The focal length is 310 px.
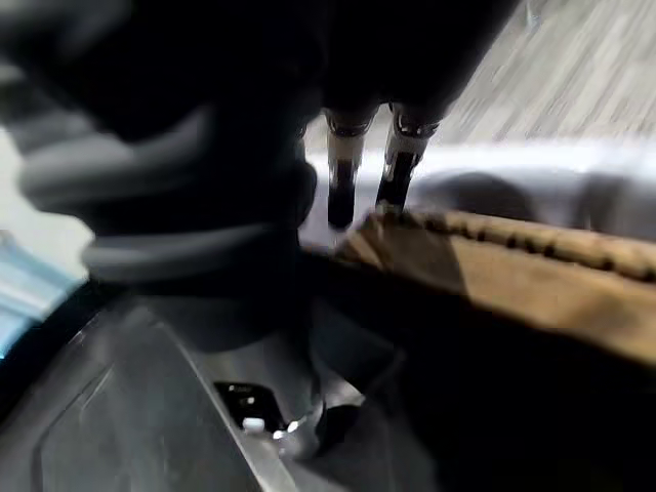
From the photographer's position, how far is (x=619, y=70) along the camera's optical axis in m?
0.637

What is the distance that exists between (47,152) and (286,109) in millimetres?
36

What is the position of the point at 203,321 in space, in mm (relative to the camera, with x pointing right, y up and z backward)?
(-23, -13, -63)

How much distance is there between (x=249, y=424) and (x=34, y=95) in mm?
94

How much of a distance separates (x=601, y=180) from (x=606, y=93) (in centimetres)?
73.9

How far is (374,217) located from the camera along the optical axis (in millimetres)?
121

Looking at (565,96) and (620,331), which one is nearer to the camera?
(620,331)

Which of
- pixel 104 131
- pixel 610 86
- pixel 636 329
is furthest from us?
pixel 610 86

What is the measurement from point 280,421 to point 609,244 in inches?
4.19

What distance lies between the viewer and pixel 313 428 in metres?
0.113

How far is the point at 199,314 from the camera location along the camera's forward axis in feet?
0.201

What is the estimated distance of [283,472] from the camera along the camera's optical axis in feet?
0.394

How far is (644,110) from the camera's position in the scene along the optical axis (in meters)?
0.554

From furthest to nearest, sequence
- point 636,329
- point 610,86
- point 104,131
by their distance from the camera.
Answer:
point 610,86 > point 636,329 > point 104,131

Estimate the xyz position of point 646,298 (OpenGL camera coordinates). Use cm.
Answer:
(8.1, -1.0, -7.4)

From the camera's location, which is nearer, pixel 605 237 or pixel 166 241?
pixel 166 241

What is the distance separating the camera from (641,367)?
0.240ft

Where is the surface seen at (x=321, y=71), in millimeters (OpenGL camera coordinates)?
(0, 28, -47)

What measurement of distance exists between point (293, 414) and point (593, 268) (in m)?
0.093

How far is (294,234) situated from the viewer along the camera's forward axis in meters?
0.060

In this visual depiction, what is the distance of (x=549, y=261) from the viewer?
87 mm
